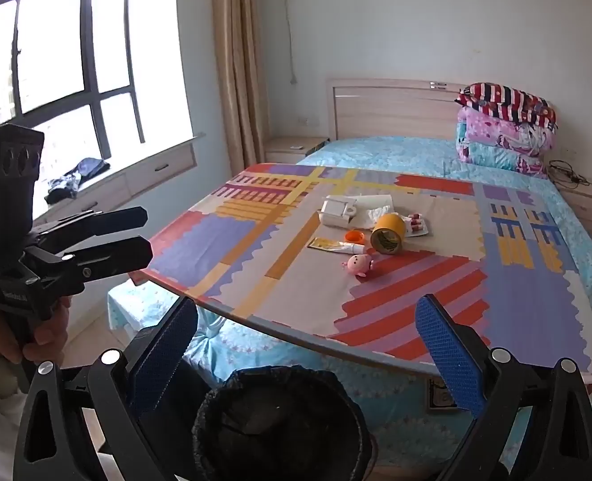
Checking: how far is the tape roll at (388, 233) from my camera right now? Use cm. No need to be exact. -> I'd say 38cm.
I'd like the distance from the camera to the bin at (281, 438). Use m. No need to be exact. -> Roughly 0.41m from the viewpoint.
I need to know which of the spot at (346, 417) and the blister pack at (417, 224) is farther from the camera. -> The blister pack at (417, 224) is the farther one.
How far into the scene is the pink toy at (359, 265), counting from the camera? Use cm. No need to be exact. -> About 35cm.
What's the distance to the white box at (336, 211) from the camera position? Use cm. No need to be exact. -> Maybe 45cm.
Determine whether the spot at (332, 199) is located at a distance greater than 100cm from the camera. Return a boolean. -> False
